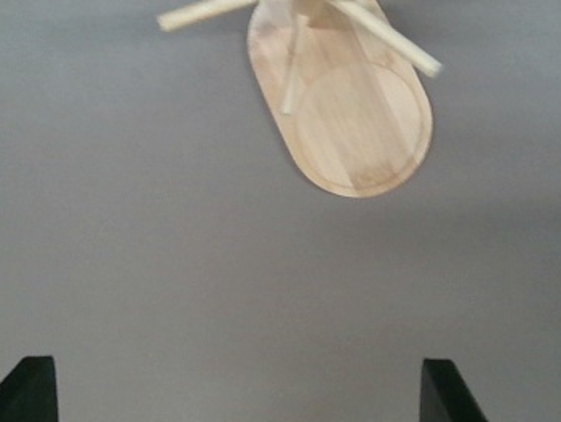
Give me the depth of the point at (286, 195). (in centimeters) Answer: 60.4
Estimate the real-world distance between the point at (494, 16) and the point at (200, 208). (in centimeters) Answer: 33.3
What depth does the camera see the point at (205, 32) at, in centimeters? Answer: 57.0
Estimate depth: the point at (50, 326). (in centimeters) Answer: 63.3
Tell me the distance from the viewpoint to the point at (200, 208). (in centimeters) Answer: 60.6
